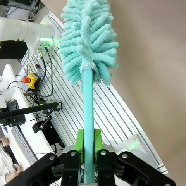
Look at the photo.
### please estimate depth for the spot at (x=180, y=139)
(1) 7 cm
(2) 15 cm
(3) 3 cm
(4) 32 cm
4

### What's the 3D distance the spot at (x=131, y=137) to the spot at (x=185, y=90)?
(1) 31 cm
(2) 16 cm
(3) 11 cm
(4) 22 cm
1

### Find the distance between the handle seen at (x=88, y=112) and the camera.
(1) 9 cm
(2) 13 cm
2

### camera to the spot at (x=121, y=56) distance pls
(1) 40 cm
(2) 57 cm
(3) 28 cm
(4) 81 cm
1

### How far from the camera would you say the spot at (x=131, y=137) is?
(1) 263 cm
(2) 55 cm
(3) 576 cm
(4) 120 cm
2

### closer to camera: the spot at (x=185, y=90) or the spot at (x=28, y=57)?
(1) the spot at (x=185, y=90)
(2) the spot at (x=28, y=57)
1

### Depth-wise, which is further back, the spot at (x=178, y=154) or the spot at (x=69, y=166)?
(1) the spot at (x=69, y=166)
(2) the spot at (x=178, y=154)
2

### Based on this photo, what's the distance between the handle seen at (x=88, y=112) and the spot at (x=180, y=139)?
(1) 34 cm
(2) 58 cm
1

